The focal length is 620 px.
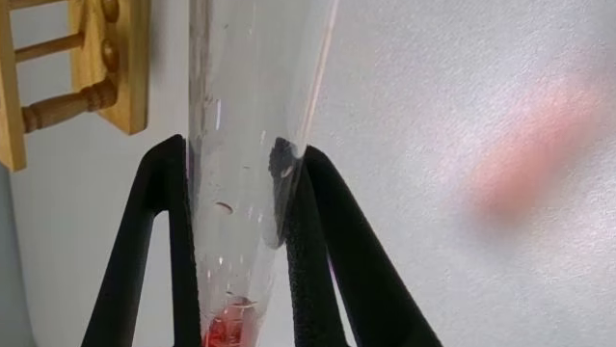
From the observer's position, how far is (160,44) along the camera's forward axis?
0.33 meters

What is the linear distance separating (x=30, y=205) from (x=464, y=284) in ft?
1.45

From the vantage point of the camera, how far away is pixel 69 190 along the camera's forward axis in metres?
0.48

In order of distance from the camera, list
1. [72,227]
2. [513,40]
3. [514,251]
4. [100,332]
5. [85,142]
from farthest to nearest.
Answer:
1. [72,227]
2. [85,142]
3. [514,251]
4. [513,40]
5. [100,332]

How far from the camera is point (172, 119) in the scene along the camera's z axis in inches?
13.62

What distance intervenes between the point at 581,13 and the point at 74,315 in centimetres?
51.3

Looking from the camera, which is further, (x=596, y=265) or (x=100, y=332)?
(x=596, y=265)

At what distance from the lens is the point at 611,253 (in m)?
0.21

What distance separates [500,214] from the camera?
23.0 cm

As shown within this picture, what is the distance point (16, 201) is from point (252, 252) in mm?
534

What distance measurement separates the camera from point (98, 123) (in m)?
0.41

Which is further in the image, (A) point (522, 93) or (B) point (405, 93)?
(B) point (405, 93)

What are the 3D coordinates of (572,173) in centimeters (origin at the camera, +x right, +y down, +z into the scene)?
(7.9, 0.0, 21.0)

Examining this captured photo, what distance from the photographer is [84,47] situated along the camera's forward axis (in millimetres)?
357

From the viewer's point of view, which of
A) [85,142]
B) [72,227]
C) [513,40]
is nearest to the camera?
[513,40]

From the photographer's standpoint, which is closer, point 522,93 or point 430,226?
point 522,93

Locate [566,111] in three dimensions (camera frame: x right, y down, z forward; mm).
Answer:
(76, -19, 205)

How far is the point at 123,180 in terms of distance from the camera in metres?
0.41

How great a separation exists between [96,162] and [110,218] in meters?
0.04

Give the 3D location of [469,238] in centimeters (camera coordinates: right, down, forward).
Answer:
(5.7, 2.4, 24.1)

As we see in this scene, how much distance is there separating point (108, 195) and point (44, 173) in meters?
0.11

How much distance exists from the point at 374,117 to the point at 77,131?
10.44 inches

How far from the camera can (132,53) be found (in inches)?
12.97
